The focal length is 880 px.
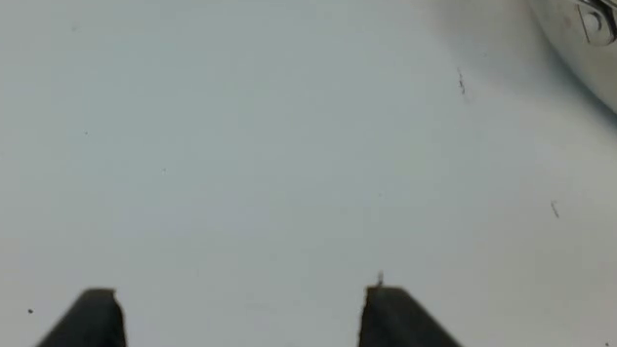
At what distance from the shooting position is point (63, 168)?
31.0 centimetres

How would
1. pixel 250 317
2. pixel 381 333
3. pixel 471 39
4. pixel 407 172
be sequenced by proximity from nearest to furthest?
pixel 381 333 < pixel 250 317 < pixel 407 172 < pixel 471 39

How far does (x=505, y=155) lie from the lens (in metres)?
0.330

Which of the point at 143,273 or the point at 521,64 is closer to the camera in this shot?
the point at 143,273

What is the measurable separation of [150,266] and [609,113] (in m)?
0.186

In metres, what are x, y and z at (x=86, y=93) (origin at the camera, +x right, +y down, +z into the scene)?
(-0.087, -0.032, 0.339)

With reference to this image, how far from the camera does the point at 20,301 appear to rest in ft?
0.889

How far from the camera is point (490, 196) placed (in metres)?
0.315

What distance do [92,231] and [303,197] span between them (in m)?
0.073

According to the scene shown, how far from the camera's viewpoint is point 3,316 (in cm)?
26.6

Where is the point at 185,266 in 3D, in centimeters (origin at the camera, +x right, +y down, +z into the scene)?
(-4.0, 3.0, 28.4)

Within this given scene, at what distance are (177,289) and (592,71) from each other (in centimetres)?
16.2

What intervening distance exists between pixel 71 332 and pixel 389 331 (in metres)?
0.036

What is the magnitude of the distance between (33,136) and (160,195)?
0.187 feet

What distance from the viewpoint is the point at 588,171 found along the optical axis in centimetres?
32.7

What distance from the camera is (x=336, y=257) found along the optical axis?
11.47 inches

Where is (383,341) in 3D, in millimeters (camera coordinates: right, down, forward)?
(9, 20, 106)

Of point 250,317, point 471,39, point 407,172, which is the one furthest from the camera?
point 471,39

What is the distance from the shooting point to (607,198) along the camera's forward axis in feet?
1.045

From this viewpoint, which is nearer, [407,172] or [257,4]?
[407,172]

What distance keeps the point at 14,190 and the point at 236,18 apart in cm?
12.9

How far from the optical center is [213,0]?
38.5cm
